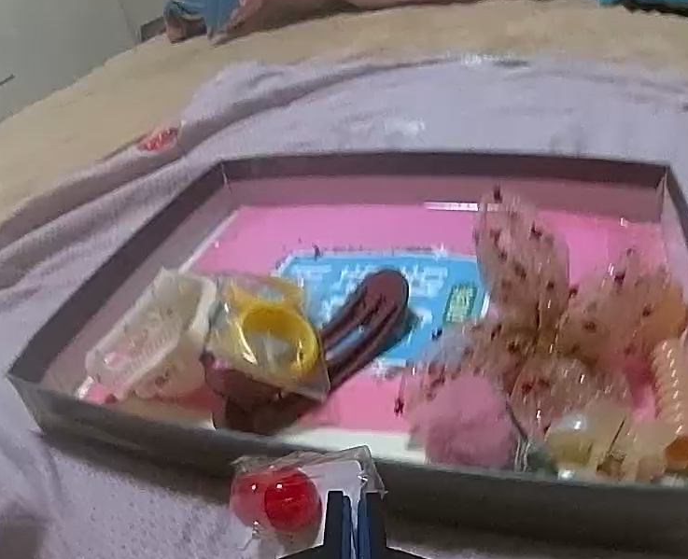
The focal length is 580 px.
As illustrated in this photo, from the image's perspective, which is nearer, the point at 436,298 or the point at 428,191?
the point at 436,298

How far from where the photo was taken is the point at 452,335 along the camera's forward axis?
8.67 inches

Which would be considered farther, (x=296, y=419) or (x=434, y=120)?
(x=434, y=120)

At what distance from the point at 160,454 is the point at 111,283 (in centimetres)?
13.4

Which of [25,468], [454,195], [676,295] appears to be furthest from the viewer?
[454,195]

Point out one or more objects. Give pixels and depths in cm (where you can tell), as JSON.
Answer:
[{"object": "dotted fabric bow", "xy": [530, 288], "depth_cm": 21.4}, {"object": "pink pompom", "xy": [465, 419], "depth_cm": 17.8}, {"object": "yellow ring", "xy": [269, 340]}]

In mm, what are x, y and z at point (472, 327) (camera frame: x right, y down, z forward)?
(50, 18, 221)

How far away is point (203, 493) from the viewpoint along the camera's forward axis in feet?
0.69

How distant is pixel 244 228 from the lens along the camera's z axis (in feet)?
1.27

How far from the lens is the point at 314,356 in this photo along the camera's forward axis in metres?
0.23

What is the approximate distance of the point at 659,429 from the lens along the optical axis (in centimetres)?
17.2

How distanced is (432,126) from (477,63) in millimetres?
188

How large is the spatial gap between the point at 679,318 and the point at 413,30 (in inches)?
32.96

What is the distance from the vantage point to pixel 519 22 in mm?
873

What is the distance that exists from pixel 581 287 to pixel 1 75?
2566 mm

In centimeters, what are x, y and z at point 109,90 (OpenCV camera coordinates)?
(-49.2, -41.6, 110.8)

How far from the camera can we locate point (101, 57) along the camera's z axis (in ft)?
8.26

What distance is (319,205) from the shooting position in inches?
15.44
